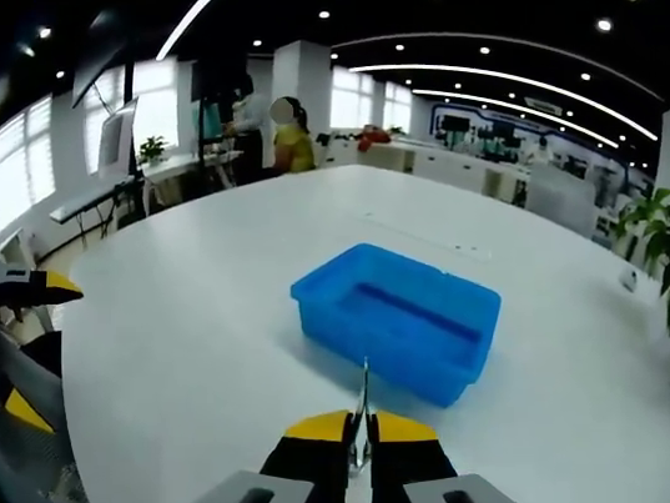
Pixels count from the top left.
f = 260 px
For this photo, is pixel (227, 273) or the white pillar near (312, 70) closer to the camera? Pixel (227, 273) is closest.
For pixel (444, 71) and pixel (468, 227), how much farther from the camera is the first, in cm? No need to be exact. 374 centimeters.
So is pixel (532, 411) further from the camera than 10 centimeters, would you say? Yes.
